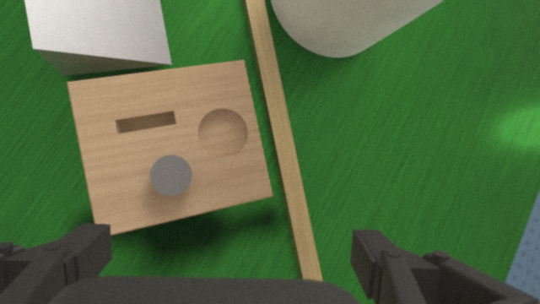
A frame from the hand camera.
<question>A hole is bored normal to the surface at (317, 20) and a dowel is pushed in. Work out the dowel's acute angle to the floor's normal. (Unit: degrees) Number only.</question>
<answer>88</answer>
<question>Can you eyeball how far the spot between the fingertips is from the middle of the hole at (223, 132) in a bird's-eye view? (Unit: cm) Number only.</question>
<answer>5</answer>
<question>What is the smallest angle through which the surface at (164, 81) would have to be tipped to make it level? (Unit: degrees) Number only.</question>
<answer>0</answer>
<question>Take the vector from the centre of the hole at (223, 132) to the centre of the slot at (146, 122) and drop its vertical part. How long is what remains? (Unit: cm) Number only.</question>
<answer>4</answer>
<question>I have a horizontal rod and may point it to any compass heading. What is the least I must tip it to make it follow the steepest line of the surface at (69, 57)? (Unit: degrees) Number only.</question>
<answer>90</answer>
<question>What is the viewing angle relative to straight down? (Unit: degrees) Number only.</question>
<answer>15</answer>
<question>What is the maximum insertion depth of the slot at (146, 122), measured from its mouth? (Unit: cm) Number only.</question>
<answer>1</answer>
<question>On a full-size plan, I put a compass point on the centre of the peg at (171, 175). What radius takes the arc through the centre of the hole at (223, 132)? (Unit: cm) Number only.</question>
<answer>3</answer>
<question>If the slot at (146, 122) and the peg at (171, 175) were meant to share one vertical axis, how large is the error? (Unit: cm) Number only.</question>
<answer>3</answer>
